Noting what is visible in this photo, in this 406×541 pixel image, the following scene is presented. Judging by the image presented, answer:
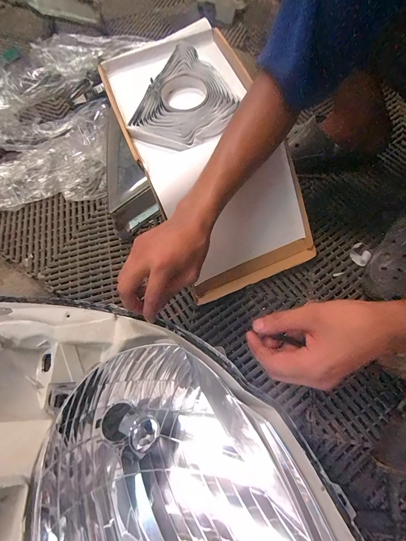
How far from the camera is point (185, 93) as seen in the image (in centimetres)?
46.6

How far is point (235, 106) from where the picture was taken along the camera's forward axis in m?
0.43

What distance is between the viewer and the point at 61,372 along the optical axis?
30.7 centimetres

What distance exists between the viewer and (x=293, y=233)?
1.515 feet

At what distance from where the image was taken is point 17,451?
234mm

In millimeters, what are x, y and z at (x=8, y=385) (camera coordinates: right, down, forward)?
(-216, 128, 289)

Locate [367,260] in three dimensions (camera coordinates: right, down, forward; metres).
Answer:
(0.286, -0.017, 0.452)

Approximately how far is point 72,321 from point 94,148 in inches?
16.20

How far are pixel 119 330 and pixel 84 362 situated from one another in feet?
0.20

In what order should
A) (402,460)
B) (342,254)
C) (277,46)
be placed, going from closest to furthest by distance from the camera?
(277,46) < (402,460) < (342,254)

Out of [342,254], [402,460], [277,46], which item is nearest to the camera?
[277,46]

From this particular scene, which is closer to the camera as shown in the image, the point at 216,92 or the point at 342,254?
the point at 216,92

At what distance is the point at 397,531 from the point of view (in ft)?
1.03

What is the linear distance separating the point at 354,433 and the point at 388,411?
5.8 cm

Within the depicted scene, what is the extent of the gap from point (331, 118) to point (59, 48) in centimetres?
68.4

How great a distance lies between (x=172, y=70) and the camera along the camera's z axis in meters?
0.46

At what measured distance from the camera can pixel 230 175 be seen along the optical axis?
1.102 feet

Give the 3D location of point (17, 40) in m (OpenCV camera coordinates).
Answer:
(-0.561, -0.699, 0.789)

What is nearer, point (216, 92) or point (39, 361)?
point (39, 361)

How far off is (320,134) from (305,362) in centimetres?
47.3

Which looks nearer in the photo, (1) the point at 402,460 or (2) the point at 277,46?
(2) the point at 277,46

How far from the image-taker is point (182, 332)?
0.33 metres

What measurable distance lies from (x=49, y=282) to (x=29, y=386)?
0.23 metres
